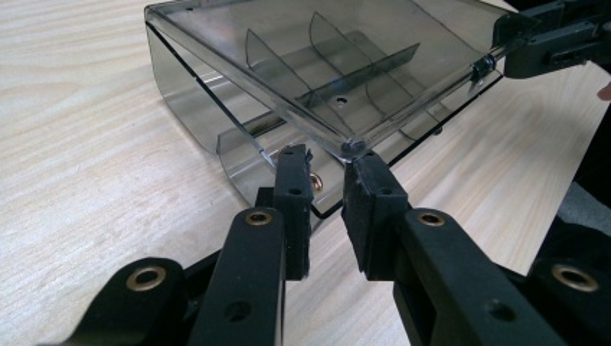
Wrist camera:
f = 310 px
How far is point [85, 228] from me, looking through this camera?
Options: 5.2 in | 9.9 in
5.2 in
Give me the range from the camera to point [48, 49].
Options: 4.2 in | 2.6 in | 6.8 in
6.8 in
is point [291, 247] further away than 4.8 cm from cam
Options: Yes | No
Yes
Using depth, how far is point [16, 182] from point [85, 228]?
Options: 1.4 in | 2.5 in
1.4 in
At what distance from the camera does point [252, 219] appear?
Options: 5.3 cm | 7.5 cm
7.5 cm
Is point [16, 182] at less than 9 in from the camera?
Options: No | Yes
Yes
